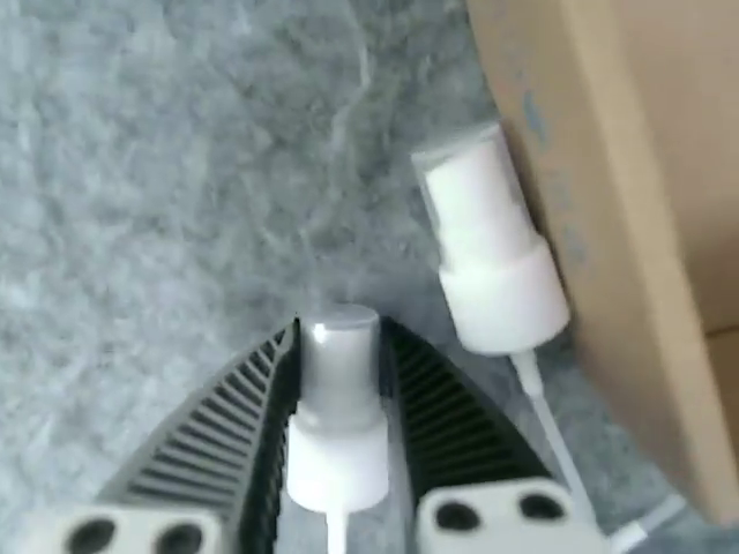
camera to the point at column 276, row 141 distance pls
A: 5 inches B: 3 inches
A
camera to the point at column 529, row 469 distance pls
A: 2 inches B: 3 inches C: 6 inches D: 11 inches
B
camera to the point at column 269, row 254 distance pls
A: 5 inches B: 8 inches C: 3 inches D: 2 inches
A
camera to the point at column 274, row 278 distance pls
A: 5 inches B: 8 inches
A
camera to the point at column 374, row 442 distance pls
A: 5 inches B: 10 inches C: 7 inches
A
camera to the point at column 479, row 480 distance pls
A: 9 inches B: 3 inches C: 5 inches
B
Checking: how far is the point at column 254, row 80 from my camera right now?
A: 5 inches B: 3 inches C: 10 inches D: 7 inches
A
